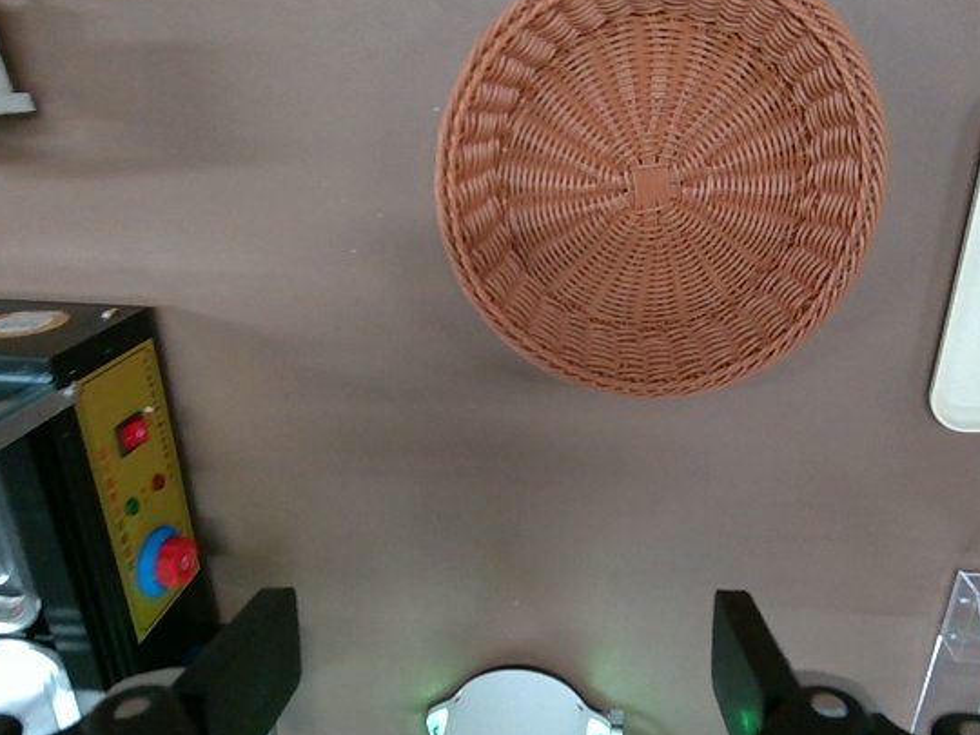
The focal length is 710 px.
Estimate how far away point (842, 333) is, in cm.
55.1
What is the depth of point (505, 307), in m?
0.506
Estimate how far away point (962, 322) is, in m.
0.540
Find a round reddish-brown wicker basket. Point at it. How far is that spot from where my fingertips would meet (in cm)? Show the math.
Where the fingertips would meet: pixel (511, 599), depth ≈ 16.3 cm
Round reddish-brown wicker basket: pixel (661, 146), depth ≈ 48.9 cm
Forward = object depth - fingertip depth = 48.9 - 16.3 = 32.6 cm
Right of the fingertips ≈ 8.0 cm
Down from the fingertips ≈ -21.1 cm
Distance = sqrt(forward^2 + right^2 + down^2) = sqrt(32.6^2 + 8.0^2 + (-21.1)^2) = 39.6 cm
